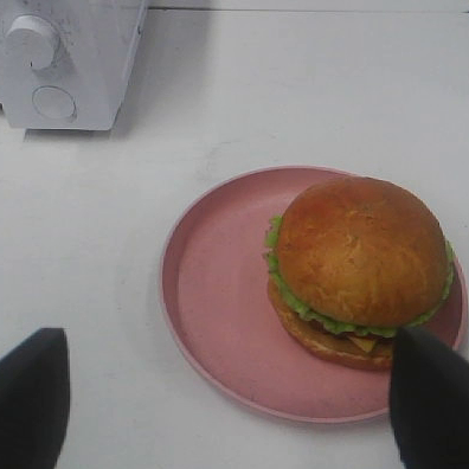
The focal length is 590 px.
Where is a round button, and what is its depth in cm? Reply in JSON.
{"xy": [53, 103], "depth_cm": 50.7}
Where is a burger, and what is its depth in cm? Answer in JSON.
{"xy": [361, 267], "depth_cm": 32.7}
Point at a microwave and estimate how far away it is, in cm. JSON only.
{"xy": [30, 32], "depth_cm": 44.0}
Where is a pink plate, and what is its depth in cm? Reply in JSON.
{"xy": [229, 334], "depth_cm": 40.0}
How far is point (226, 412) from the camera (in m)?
0.370
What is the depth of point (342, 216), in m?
0.341
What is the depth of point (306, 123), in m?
0.561
